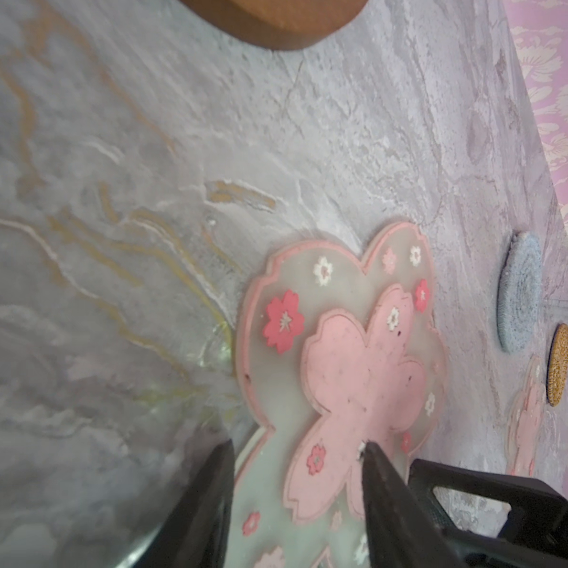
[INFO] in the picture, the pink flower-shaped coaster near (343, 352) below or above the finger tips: Above.
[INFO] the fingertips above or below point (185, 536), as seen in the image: Above.
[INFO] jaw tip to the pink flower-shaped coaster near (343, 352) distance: 47 mm.
